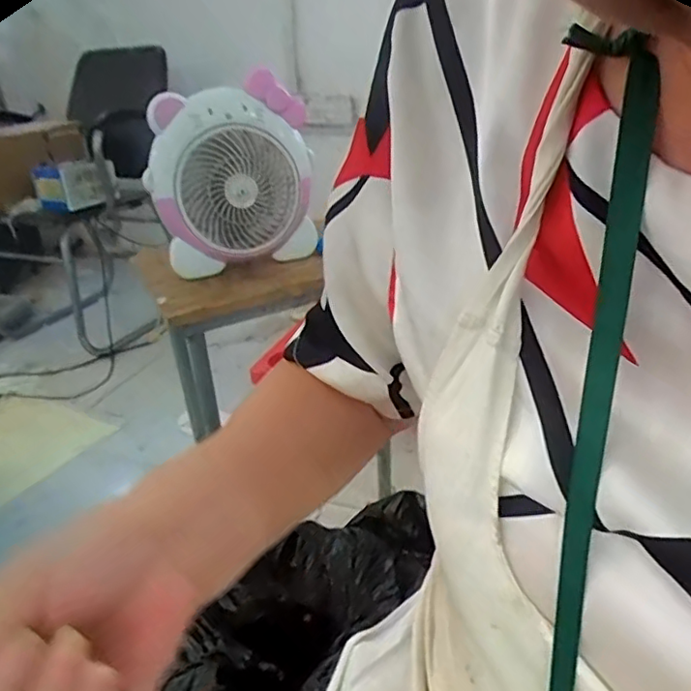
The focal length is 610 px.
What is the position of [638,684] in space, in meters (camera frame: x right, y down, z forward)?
(0.105, 0.122, 0.218)

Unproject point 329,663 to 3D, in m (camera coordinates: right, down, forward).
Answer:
(-0.018, 0.354, 0.677)

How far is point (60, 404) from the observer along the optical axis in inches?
65.01

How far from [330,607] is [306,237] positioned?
572mm

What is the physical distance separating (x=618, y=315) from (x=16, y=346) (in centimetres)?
220.6

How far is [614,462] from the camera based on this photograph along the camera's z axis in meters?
0.202

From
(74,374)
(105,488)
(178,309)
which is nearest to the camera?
(178,309)

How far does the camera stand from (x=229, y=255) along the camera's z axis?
38.21 inches

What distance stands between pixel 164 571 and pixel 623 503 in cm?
18.6

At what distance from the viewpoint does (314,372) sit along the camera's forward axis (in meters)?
0.388

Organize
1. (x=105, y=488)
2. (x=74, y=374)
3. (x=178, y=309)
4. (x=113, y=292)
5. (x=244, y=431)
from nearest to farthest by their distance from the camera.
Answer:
(x=244, y=431) < (x=178, y=309) < (x=105, y=488) < (x=74, y=374) < (x=113, y=292)

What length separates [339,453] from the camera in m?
0.377

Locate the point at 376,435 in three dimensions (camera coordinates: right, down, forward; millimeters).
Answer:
(22, 62, 416)

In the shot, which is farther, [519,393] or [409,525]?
[409,525]

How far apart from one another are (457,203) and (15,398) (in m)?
1.775

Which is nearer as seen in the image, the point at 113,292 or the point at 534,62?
the point at 534,62

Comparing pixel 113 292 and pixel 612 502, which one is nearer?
pixel 612 502

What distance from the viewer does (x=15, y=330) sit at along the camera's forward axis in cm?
213.3

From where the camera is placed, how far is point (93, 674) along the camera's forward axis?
0.208m

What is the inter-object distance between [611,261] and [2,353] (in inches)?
86.49

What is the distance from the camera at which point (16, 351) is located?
2.050 meters

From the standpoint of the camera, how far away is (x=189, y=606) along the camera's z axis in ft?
0.889

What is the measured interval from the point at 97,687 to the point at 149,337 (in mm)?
1798
